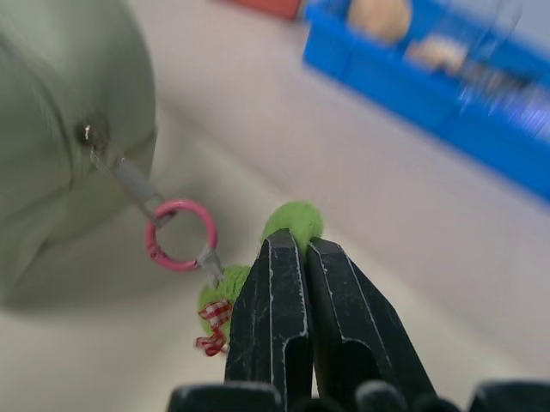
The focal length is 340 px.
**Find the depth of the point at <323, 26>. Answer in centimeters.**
The estimated depth of the point at <323, 26> from the camera is 32.3 centimeters.

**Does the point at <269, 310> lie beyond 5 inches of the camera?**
No.

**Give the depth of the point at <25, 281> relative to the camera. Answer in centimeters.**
The point at <25, 281> is at a depth of 17.1 centimeters.

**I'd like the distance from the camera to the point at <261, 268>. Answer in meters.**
From where the picture was taken, the point at <261, 268> is about 0.073 meters away.

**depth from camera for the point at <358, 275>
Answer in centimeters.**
In camera coordinates, the point at <358, 275> has a depth of 7.2 centimeters.

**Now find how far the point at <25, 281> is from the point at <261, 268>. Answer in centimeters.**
As the crow flies, the point at <261, 268> to the point at <25, 281> is 15.9 centimeters.

